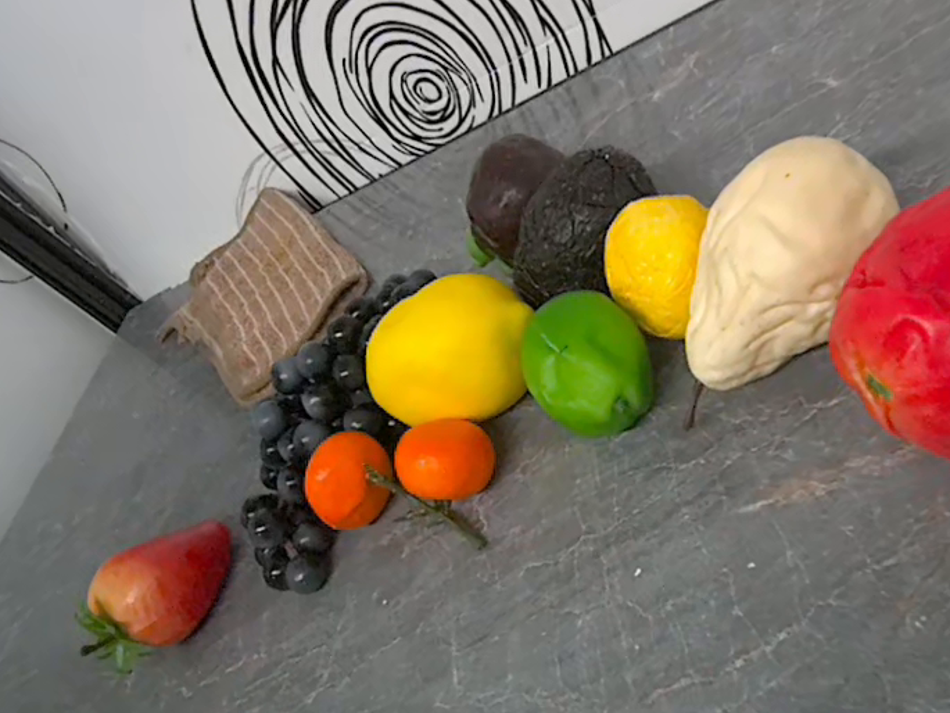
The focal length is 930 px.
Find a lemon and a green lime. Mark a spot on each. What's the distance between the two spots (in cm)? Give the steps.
Lemon: pixel (655, 233), depth: about 36.8 cm
Green lime: pixel (581, 343), depth: about 36.5 cm
Offset in the image plane: about 5.0 cm
Depth offset = 36.8 - 36.5 = 0.3 cm
Distance = sqrt(offset in the image plane^2 + depth offset^2) = sqrt(5.0^2 + 0.3^2) = 5.0 cm
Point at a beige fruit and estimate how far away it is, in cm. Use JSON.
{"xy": [803, 210], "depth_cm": 31.2}
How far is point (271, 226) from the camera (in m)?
0.743
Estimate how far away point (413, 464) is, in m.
0.404
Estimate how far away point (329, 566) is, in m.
0.462
